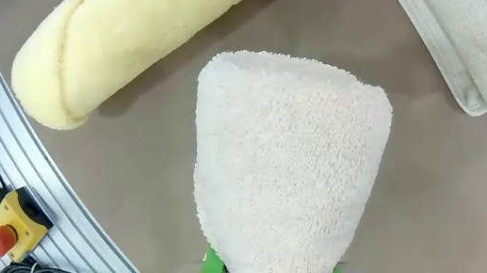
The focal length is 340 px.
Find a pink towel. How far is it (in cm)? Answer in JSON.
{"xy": [288, 200], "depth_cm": 9.8}
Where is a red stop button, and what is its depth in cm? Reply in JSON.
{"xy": [10, 210], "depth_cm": 37.2}
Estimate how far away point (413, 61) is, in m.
0.25
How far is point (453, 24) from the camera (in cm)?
19.1
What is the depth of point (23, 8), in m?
0.23
